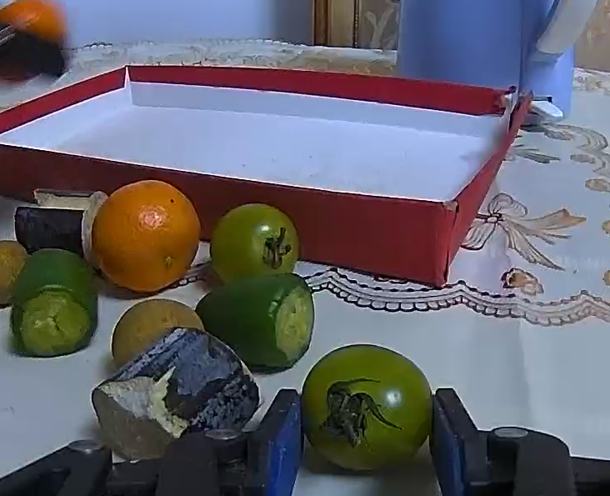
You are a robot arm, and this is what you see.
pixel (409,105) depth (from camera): 40.8 centimeters.
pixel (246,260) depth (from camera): 23.0 centimeters.
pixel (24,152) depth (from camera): 31.6 centimeters.
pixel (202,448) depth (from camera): 9.2 centimeters.
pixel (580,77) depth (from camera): 60.8 centimeters.
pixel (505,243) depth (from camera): 27.5 centimeters.
